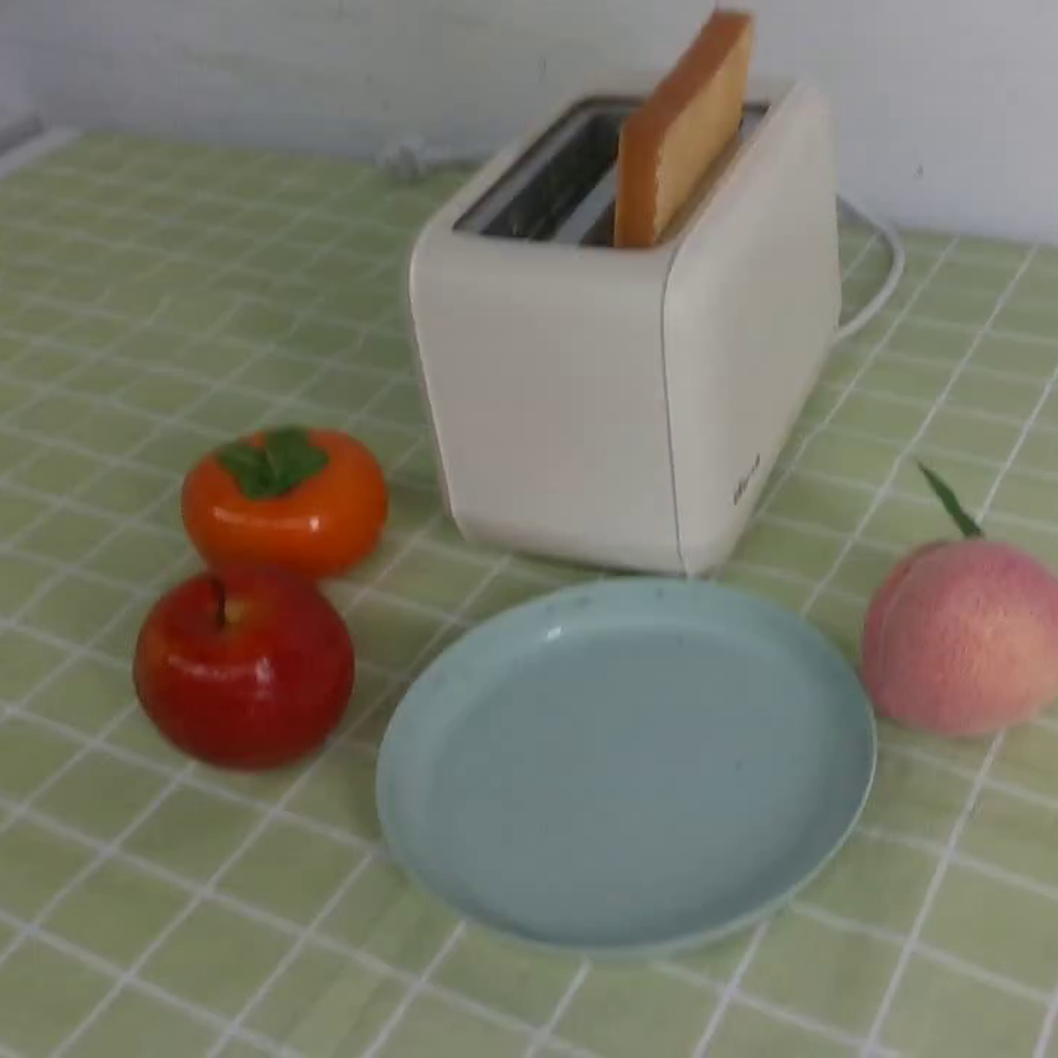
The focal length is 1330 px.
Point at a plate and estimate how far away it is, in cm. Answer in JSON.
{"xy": [625, 763], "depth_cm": 52.2}
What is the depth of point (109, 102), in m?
1.101
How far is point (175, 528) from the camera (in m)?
0.691
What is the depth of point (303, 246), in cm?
93.9
